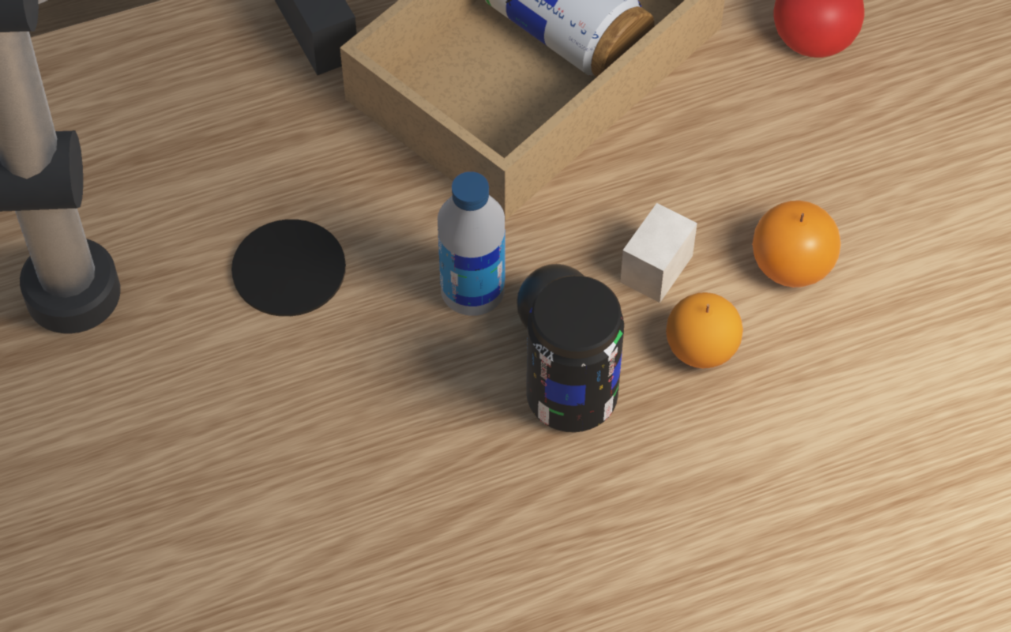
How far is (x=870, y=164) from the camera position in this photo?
1.912 metres

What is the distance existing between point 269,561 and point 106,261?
309 millimetres

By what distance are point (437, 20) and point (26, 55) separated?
51.0 cm

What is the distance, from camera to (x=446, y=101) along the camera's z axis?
194.7 cm

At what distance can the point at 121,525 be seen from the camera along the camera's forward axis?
1721mm

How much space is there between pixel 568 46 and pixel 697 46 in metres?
0.137

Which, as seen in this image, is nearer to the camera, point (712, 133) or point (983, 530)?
point (983, 530)

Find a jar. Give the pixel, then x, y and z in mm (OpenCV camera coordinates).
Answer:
(574, 353), at (54, 29, 1658)

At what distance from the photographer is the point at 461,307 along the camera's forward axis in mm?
1819

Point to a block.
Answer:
[658,252]

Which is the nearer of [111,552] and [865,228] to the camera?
[111,552]

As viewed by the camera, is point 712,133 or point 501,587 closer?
point 501,587

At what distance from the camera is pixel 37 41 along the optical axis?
6.522 ft

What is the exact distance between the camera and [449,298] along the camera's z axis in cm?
181.8

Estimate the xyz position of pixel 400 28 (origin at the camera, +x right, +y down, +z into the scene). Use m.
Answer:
(-0.095, -0.262, 1.930)

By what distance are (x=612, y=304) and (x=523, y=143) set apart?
0.725 ft

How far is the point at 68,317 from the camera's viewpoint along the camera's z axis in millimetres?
1791

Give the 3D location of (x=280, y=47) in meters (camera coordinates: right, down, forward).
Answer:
(-0.210, -0.251, 1.984)

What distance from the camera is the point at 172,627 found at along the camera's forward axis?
65.90 inches
